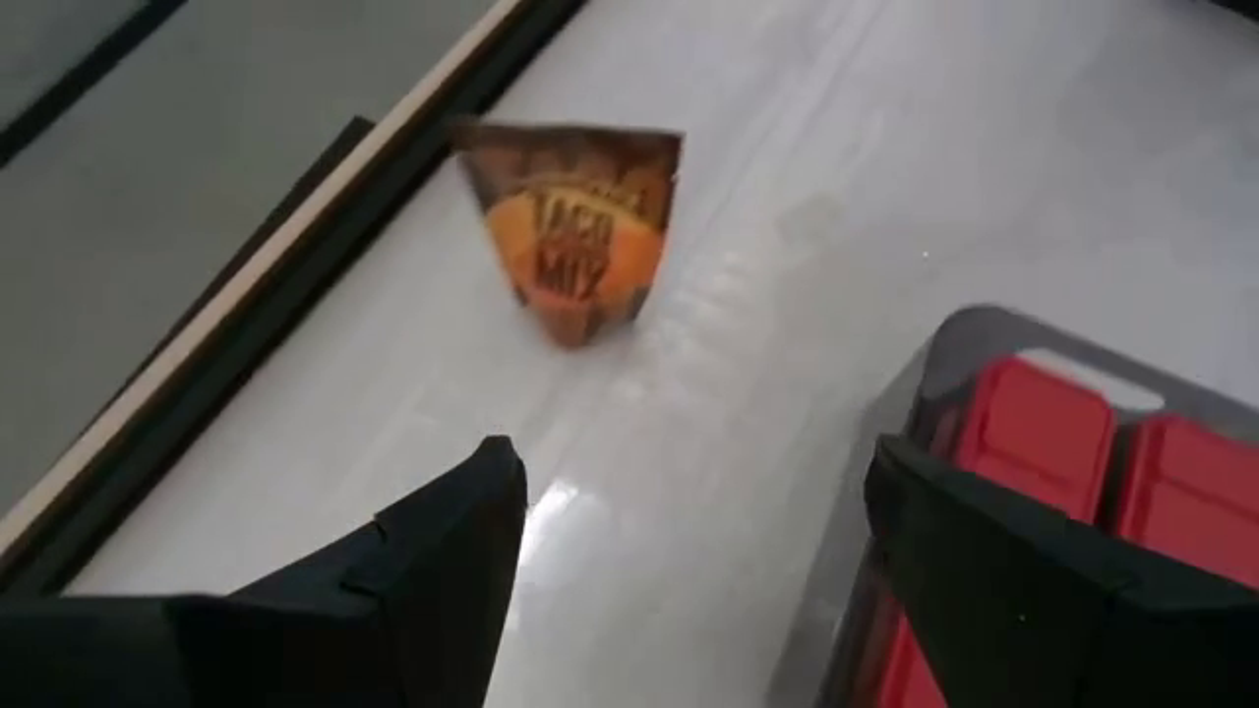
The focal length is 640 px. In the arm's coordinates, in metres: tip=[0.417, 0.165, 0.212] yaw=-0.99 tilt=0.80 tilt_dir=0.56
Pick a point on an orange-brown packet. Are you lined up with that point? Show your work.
Orange-brown packet: at (573, 225)
Spot straight below the gripper: (652, 595)
Error right in the picture ≈ -0.032 m
Error up in the picture ≈ 0.119 m
Picture right, in the arm's axes = (cos(yaw), sin(yaw)) = (cos(-0.99), sin(-0.99)) = (0.549, -0.836)
Picture up, in the arm's axes = (-sin(yaw), cos(yaw)) = (0.836, 0.549)
Move = error right · picture right + error up · picture up = -0.032 · (0.549, -0.836) + 0.119 · (0.836, 0.549) = (0.082, 0.092) m
Target = tip + move = (0.417, 0.165) + (0.082, 0.092) = (0.499, 0.257) m
Length of the move = √(0.082² + 0.092²) = 0.123 m
Lined up (within 0.02 m)? 0.123 ≥ 0.02, so no
